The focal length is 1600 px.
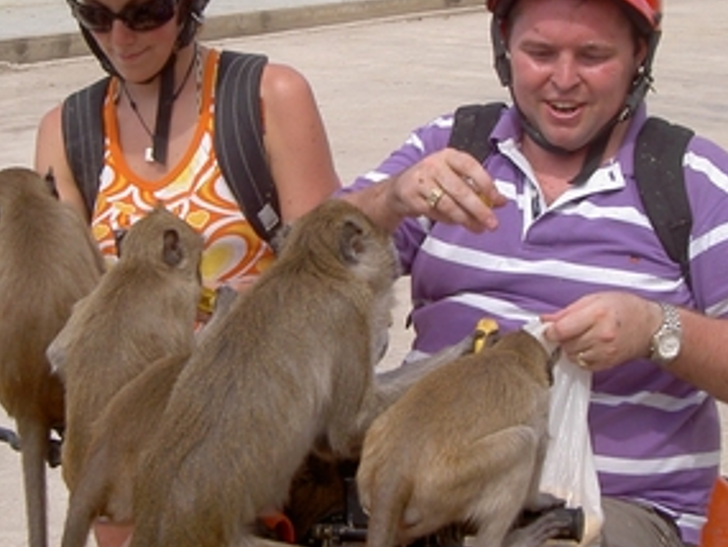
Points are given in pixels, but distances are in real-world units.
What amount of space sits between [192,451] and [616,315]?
0.66 metres

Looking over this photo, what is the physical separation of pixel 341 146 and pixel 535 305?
767 cm

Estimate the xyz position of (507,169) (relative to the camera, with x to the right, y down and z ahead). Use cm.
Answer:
(26, -19, 289)

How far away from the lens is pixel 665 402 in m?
2.71

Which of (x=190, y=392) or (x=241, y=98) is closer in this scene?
(x=190, y=392)

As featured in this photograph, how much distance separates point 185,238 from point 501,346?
783 millimetres

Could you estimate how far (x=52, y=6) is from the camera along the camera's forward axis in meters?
17.8

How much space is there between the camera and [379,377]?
2690mm

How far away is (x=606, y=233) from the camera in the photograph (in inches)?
108

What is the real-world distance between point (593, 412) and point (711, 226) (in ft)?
1.21

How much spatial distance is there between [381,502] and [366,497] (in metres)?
0.06

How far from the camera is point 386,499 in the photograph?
7.67ft

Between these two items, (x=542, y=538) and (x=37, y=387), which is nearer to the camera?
(x=542, y=538)

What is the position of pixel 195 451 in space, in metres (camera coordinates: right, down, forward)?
(-0.24, 0.25, 2.26)

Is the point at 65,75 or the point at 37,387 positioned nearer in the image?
the point at 37,387

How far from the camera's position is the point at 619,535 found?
2590 mm

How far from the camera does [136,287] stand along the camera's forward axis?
9.41 ft

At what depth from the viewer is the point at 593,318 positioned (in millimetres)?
2401

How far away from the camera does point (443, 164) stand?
8.73ft

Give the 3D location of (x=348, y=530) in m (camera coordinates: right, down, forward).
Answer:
(-0.02, 0.39, 2.43)

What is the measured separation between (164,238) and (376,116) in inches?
345

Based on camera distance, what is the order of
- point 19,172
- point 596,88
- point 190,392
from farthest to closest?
point 19,172 → point 596,88 → point 190,392

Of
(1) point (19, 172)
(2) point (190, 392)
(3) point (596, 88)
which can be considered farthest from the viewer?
(1) point (19, 172)
